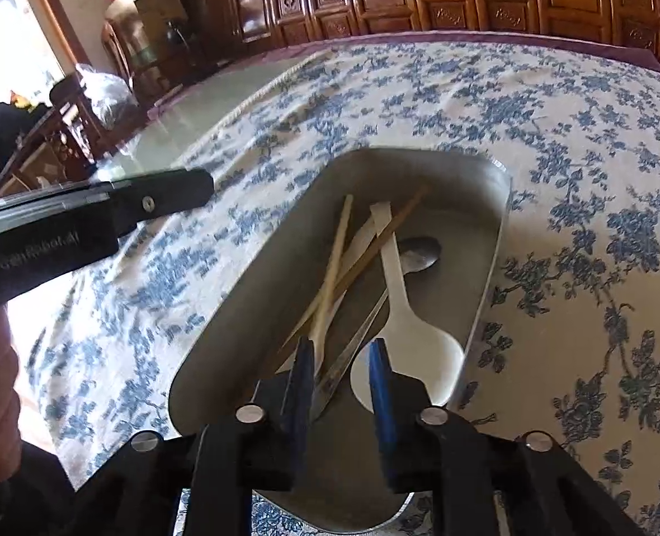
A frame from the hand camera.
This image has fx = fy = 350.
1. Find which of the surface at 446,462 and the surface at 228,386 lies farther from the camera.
the surface at 228,386
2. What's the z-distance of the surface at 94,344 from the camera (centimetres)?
26.8 cm
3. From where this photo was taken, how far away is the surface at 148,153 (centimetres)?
57.4 cm
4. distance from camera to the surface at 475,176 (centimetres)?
19.8 cm
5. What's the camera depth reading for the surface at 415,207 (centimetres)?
24.6 cm
